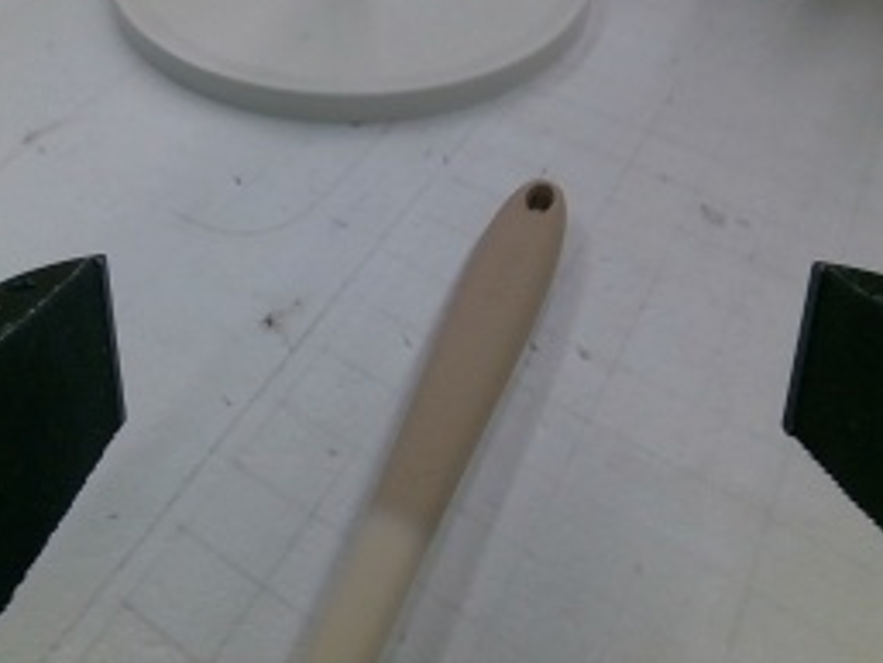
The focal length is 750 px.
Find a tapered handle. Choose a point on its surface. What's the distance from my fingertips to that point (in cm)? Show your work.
Where the fingertips would meet: pixel (441, 300), depth ≈ 11.4 cm
Tapered handle: pixel (503, 290), depth ≈ 20.3 cm
Forward = object depth − fingertip depth = 20.3 − 11.4 = 8.9 cm
Right of the fingertips ≈ 2.4 cm
Down from the fingertips ≈ 0.3 cm
Total distance = √(forward² + right² + down²) = √(8.9² + 2.4² + 0.3²) = 9.2 cm
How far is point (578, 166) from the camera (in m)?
0.257
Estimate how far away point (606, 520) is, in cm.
18.0
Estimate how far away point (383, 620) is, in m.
0.164
